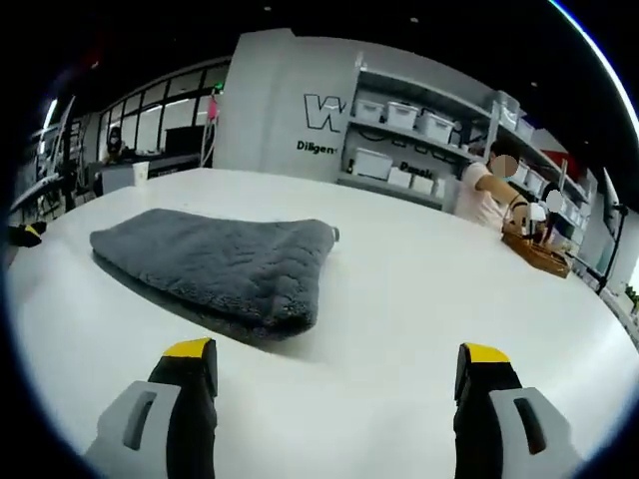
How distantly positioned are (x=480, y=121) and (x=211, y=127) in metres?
3.28

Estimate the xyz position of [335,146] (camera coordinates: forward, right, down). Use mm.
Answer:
(2355, 71, -1240)

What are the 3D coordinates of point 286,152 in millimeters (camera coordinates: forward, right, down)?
(2420, -553, -1208)

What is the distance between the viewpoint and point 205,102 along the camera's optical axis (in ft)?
8.23

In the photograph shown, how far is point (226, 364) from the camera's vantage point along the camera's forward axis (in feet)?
0.42

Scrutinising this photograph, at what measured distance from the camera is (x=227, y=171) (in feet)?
2.99

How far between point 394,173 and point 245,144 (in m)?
1.82

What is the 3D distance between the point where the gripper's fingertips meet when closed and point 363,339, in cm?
6.3

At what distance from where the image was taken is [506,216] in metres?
0.96

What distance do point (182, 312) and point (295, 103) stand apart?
2.73 meters

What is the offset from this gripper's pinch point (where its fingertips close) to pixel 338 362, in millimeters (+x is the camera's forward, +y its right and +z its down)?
(25, -4, 37)

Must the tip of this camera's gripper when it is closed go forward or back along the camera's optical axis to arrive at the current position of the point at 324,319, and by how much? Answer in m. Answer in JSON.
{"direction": "forward", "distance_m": 0.069}

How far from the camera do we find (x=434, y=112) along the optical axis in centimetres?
202.2

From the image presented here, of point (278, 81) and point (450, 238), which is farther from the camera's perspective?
point (278, 81)

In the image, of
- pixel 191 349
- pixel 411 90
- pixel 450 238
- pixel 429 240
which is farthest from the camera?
pixel 411 90

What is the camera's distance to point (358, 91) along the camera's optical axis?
2.00 m

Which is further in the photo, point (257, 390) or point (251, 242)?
point (251, 242)

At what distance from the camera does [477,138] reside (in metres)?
2.03

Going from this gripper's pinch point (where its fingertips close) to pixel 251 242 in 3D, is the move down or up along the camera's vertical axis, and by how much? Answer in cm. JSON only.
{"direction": "up", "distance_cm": 6.1}

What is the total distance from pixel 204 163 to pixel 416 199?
2.76 m

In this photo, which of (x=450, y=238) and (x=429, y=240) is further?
(x=450, y=238)

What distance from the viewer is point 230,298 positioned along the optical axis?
149 mm

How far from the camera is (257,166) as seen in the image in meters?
2.40

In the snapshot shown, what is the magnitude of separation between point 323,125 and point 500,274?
2.50 m

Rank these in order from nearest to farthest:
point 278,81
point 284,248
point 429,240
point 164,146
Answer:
point 284,248, point 429,240, point 278,81, point 164,146

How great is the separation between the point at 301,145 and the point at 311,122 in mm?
322

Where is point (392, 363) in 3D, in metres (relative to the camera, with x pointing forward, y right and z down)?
(0.157, 0.054, 0.100)
